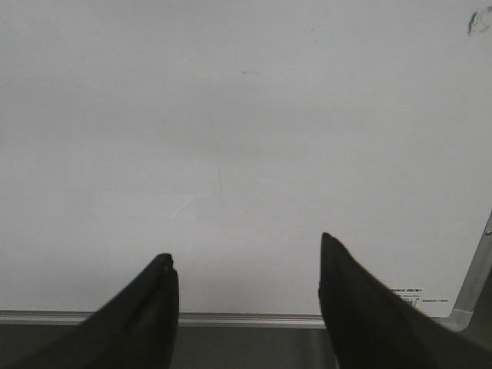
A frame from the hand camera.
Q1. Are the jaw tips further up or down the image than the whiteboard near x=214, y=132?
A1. down

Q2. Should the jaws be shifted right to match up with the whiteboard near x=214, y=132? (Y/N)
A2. N

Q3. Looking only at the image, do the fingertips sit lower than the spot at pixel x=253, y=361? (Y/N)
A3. N

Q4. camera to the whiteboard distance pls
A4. 29.9 centimetres

